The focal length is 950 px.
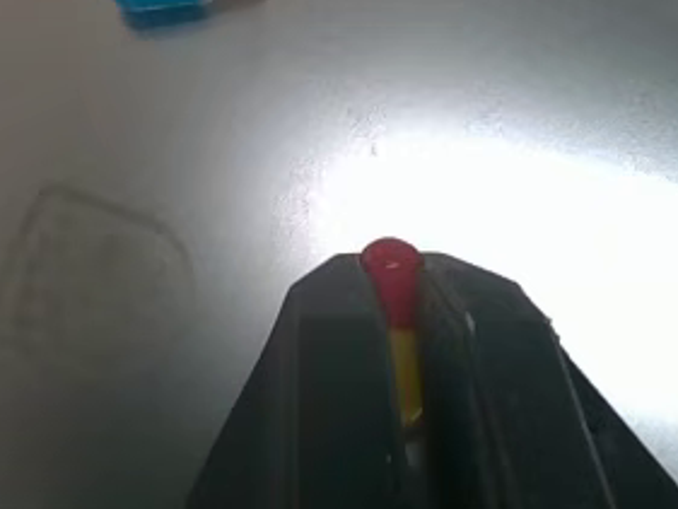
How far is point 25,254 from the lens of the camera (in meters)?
0.118

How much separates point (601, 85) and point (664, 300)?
2.7 cm

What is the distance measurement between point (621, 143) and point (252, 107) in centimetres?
4.5

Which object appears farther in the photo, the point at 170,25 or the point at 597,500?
the point at 170,25

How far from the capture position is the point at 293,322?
85mm

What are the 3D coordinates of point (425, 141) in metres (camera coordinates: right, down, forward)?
(0.011, -0.014, 0.116)

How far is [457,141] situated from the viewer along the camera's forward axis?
0.379 feet

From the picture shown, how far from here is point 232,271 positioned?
11.4 cm

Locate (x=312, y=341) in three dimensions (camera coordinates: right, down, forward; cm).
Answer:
(-0.2, 0.7, 8.0)

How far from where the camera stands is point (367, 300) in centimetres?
8.9

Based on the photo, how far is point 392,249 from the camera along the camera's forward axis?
0.110 m

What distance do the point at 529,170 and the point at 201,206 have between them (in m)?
0.040

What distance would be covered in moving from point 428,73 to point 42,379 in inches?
2.37

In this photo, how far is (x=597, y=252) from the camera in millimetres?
110

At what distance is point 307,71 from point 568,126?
3.3 centimetres

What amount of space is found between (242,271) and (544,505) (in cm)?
5.8

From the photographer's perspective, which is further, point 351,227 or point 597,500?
point 351,227

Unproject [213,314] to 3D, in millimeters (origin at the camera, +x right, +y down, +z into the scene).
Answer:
(-15, 7, 114)

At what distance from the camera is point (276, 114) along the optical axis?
118 mm

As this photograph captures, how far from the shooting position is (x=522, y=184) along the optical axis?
11.3 cm
